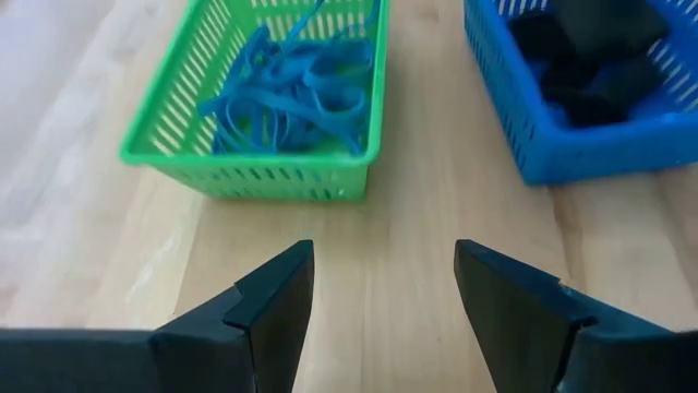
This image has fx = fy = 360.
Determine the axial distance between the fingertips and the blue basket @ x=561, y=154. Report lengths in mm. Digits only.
43
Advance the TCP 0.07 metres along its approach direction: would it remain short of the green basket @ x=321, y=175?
No.
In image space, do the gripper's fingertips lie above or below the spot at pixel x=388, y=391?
Above.
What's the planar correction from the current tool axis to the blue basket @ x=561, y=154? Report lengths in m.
right by 0.074, up by 0.024
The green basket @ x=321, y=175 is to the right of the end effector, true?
No.
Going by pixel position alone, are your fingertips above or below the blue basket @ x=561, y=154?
Below.
